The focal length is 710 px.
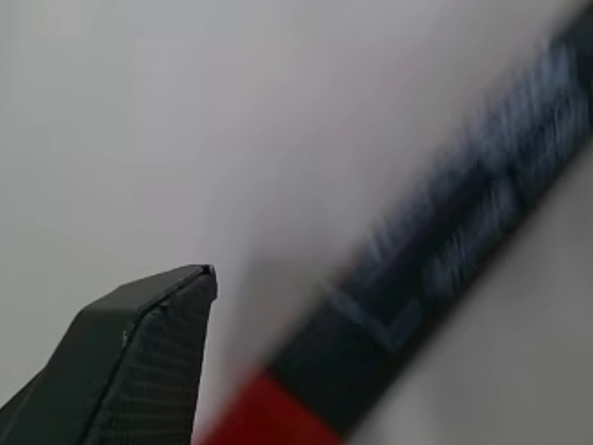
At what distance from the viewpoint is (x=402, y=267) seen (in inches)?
4.20

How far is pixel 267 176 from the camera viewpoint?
0.405 feet

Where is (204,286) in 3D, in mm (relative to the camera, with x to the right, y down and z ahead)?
(-12, 9, 98)

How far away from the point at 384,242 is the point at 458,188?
0.56 inches

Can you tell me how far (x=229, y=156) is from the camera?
12.4 centimetres

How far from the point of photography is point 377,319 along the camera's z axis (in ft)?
0.346

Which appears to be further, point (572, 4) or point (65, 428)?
point (572, 4)

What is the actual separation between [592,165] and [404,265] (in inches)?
1.69

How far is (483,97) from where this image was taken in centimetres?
12.7

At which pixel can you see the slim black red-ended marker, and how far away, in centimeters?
[424, 267], 10.7 centimeters

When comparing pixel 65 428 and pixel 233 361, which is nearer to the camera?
pixel 65 428

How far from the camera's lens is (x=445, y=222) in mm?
108

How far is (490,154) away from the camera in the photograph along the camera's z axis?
0.110m

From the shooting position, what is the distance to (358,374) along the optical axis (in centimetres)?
10.5

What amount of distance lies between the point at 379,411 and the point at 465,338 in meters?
0.019

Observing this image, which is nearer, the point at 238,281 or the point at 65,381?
the point at 65,381

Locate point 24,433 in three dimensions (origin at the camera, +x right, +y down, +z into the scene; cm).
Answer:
(-2.3, 1.8, 6.3)

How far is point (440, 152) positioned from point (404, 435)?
49 mm
